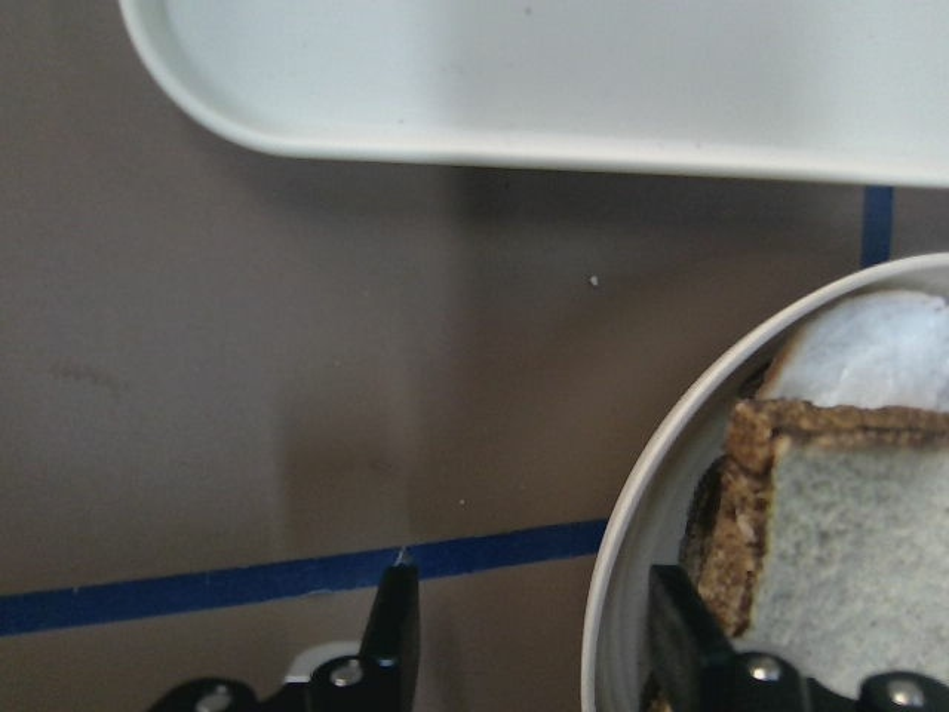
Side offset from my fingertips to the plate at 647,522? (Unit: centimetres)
2.9 cm right

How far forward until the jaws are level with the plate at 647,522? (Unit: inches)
Approx. 0.5 in

